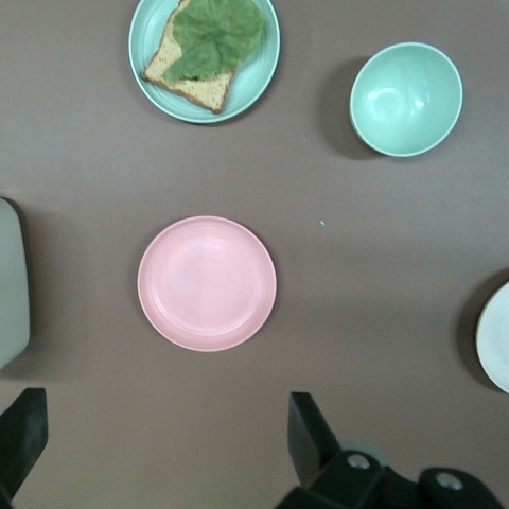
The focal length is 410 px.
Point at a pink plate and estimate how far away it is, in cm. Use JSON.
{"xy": [206, 281], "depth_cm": 61.4}
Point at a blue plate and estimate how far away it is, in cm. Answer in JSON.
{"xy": [256, 73], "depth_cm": 55.8}
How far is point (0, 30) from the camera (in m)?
0.578
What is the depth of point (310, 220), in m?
0.592
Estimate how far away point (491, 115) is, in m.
0.554
